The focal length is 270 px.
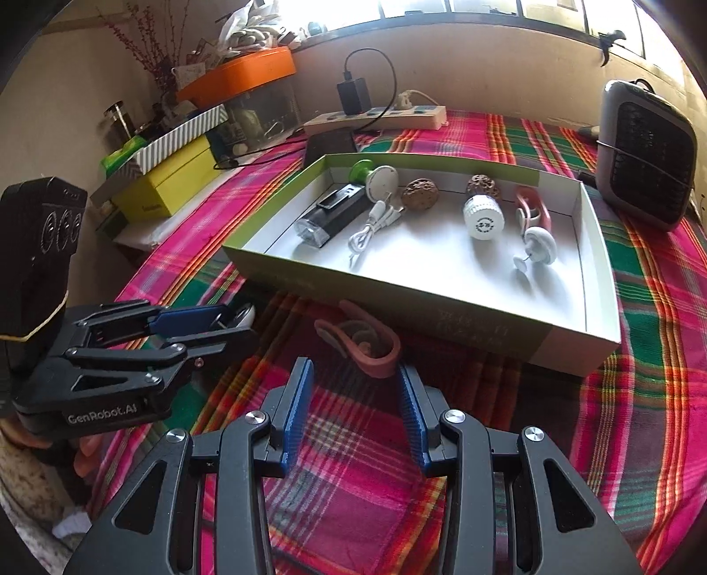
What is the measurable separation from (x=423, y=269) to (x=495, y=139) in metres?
0.282

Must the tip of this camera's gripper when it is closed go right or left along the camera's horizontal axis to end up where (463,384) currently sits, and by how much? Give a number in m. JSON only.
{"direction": "right", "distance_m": 0.052}

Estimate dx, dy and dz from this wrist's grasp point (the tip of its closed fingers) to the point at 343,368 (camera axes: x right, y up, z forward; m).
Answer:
(-0.006, -0.001, 0.010)

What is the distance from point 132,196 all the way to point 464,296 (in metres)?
0.586

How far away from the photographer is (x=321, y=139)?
374mm

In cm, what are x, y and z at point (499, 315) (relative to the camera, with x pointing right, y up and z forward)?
(5.9, -0.7, 9.8)

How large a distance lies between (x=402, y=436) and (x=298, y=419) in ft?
0.168

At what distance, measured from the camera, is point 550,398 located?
0.321 ft

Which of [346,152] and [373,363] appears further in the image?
[346,152]

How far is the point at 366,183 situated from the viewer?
0.673 ft

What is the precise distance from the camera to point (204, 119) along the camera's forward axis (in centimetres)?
35.8

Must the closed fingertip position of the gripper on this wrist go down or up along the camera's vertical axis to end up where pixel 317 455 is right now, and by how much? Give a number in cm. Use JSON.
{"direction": "down", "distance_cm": 3.8}

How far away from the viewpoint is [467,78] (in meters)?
0.362

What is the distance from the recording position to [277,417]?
0.263 ft

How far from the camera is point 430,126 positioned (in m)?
0.338

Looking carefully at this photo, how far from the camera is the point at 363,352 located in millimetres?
128

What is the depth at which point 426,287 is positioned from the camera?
0.520ft

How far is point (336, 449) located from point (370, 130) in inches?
17.41

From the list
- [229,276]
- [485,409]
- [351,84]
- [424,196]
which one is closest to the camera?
[485,409]

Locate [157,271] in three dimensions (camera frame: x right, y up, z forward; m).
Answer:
(-0.235, 0.030, 0.267)

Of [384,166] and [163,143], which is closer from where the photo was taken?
[384,166]

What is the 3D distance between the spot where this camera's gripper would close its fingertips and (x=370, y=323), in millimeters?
26

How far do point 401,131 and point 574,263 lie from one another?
1.072ft

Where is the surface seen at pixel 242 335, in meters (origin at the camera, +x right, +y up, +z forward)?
(-0.060, -0.021, 0.140)

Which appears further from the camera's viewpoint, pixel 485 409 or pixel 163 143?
pixel 163 143

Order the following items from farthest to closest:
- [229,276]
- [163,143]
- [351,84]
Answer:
[351,84] → [163,143] → [229,276]

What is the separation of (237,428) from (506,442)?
0.276ft
